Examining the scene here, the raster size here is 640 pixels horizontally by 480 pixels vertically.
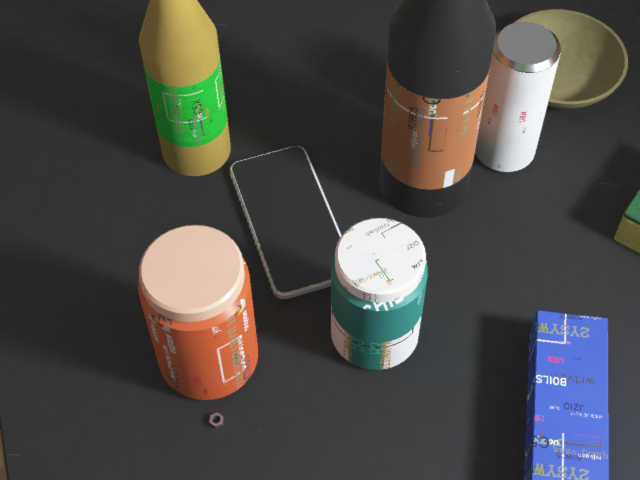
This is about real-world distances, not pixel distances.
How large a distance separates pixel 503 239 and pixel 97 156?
356 millimetres

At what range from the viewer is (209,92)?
2.817 ft

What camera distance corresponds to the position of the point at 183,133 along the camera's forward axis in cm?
88.7

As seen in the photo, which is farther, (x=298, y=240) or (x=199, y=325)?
(x=298, y=240)

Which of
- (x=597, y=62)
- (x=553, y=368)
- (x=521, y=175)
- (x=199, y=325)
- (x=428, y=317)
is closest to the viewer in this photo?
(x=199, y=325)

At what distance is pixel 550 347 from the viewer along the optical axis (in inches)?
31.41

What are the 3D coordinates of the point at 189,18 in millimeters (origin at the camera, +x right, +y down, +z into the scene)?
(-96, -163, 802)

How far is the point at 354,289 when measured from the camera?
0.743 m

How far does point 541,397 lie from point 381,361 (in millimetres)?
120

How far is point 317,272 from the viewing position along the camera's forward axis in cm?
87.1

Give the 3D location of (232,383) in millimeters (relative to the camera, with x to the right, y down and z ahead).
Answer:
(-65, 106, 804)

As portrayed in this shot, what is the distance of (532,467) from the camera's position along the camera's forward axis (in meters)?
0.747

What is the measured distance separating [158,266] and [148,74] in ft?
0.623

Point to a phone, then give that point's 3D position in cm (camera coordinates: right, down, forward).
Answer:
[288,219], at (-2.6, -1.7, 89.9)

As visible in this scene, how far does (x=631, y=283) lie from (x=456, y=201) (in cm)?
15.5

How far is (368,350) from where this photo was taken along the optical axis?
2.626 feet

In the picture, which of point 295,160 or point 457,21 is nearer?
point 457,21

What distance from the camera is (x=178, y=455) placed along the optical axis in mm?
794
